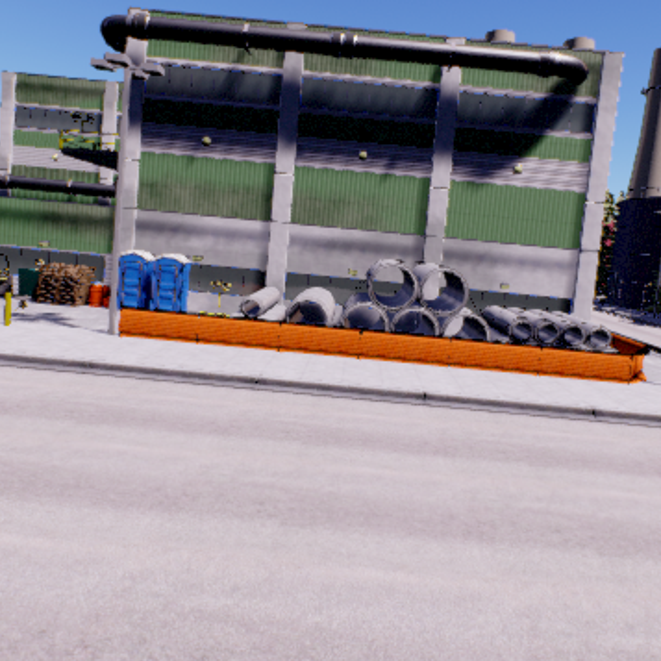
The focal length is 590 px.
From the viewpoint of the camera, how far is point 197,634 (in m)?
6.91

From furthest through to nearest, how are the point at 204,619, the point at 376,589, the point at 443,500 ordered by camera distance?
the point at 443,500 > the point at 376,589 > the point at 204,619

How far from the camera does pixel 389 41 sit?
2737 cm

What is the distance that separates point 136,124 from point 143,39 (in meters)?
4.11

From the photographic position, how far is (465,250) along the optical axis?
30.3 m

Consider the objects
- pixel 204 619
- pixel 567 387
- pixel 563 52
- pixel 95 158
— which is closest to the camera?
pixel 204 619

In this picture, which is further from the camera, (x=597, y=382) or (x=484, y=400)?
(x=597, y=382)

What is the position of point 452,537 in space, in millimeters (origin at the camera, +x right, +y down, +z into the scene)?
(1946, 3232, 9564)

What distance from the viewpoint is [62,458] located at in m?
11.4

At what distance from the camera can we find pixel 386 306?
81.7ft

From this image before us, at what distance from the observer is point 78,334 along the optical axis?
2201cm

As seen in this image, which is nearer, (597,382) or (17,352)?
(17,352)

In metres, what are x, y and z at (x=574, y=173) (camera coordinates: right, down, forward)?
(12.57, -8.16, 29.49)

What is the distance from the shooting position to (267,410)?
15550mm

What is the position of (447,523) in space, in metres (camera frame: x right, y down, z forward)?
(1.96, 3.16, 10.05)

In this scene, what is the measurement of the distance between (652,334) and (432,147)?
23.7 metres

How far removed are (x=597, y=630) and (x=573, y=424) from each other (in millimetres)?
9796

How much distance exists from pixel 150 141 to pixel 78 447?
22264 millimetres

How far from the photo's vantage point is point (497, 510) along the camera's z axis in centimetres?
1071

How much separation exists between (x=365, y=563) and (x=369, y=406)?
822 cm

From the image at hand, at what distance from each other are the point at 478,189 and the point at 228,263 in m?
13.5

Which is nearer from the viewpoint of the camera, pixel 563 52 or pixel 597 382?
pixel 597 382

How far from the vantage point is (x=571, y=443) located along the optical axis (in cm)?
1491
